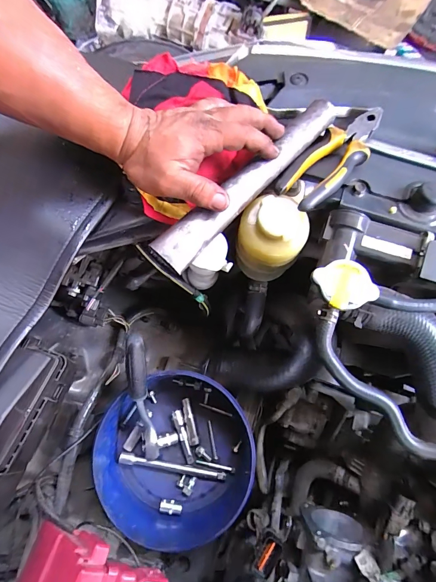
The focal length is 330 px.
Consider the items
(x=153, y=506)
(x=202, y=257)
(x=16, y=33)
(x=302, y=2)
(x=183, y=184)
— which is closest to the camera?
(x=16, y=33)

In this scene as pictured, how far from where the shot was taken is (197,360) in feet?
1.70

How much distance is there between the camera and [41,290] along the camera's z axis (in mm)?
311

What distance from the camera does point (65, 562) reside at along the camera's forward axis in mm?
296

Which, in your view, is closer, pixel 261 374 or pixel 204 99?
pixel 204 99

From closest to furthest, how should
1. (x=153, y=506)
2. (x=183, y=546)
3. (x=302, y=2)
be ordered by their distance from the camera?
(x=183, y=546) → (x=153, y=506) → (x=302, y=2)

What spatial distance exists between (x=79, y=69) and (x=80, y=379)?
36.7cm

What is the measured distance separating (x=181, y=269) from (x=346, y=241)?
0.554 ft

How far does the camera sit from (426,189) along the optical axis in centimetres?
34.8

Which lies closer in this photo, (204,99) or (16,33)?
(16,33)

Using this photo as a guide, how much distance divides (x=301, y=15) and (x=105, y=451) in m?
1.77

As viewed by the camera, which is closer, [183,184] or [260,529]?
[183,184]

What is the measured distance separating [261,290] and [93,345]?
0.26 meters

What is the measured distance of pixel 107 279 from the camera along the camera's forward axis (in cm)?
44.8

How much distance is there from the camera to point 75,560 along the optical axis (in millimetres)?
293

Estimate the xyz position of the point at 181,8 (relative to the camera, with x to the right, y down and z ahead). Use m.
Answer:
(-0.153, -1.197, 1.407)

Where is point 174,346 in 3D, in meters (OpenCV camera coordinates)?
(-0.070, 0.088, 0.532)

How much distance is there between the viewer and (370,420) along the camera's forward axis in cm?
53.9

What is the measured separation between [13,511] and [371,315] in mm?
454

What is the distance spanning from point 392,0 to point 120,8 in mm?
1137

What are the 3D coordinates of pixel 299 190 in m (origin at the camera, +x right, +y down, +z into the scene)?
(0.091, -0.112, 0.369)

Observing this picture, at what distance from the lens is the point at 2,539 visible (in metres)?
0.40

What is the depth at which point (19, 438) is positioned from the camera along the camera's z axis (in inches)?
11.95
